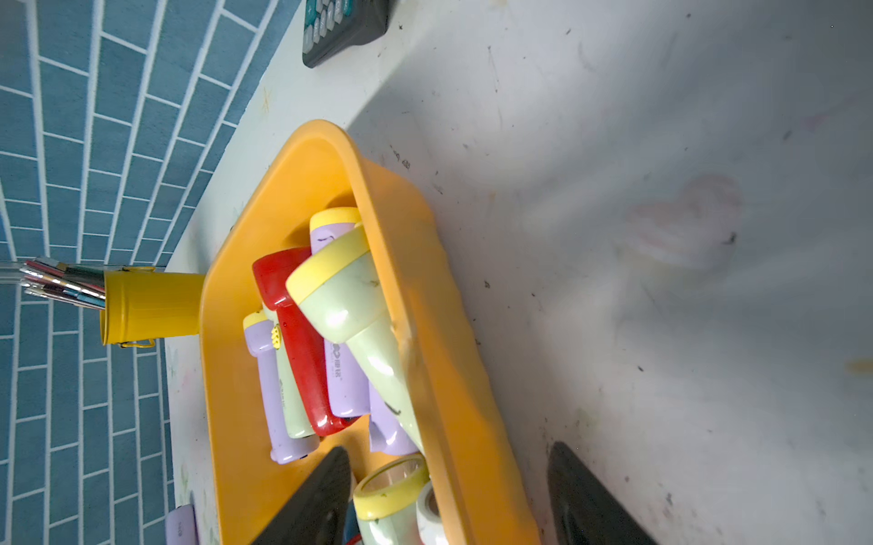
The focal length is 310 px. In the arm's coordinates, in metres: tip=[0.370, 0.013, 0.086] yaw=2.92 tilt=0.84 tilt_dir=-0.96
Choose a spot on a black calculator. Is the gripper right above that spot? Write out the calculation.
Black calculator: pixel (341, 23)
Spot straight below the gripper: (449, 452)
Error right in the image ≈ -0.136 m
Error up in the image ≈ 0.240 m
Image right, in the arm's axes = (cos(yaw), sin(yaw)) = (cos(2.92), sin(2.92)) = (-0.976, 0.220)
Image up, in the arm's axes = (-sin(yaw), cos(yaw)) = (-0.220, -0.976)
Move = error right * image right + error up * image up = -0.136 * (-0.976, 0.220) + 0.240 * (-0.220, -0.976) = (0.080, -0.264) m
Target = tip + move = (0.370, 0.013) + (0.080, -0.264) = (0.450, -0.251) m
Length of the move = sqrt(0.080^2 + (-0.264)^2) = 0.276 m
Lined up (within 0.02 m)? 0.276 >= 0.02, so no
